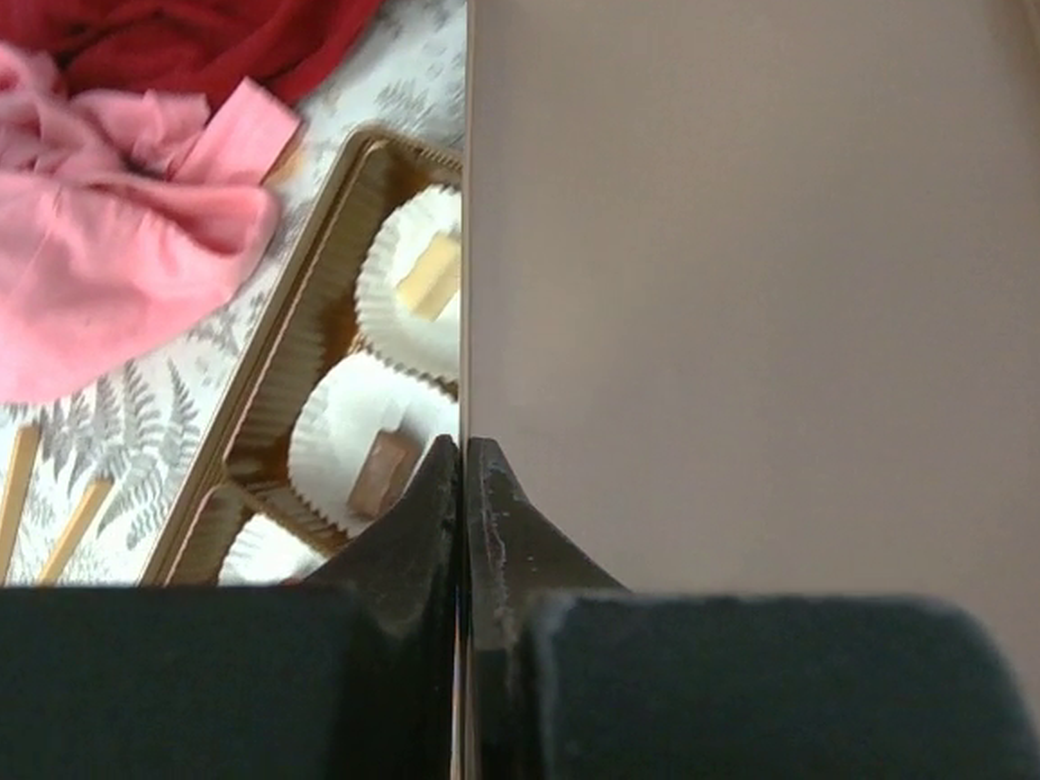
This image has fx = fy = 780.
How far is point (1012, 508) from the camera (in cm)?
17.3
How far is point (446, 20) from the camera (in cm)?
36.5
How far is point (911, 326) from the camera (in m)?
0.183
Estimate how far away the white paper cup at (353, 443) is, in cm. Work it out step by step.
Real size ≈ 7.2 cm
Edge pixels: (301, 497), (419, 378)
Size in pixels = √((419 - 301)² + (497 - 378)²) = 168 px
Depth = focal length × real size / size in pixels = 780 × 7.2 / 168 = 33.4 cm
